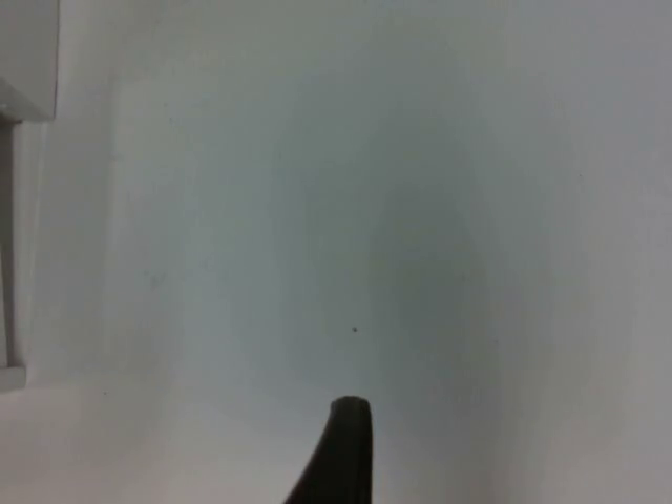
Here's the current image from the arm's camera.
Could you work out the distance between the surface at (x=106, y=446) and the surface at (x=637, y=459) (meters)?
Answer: 0.267 meters
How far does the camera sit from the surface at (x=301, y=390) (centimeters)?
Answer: 33.3 centimeters
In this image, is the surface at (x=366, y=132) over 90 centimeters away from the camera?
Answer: no
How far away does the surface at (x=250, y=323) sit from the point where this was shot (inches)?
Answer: 13.5 inches
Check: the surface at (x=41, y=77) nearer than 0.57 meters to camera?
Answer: yes
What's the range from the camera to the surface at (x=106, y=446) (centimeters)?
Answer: 33.3 centimeters
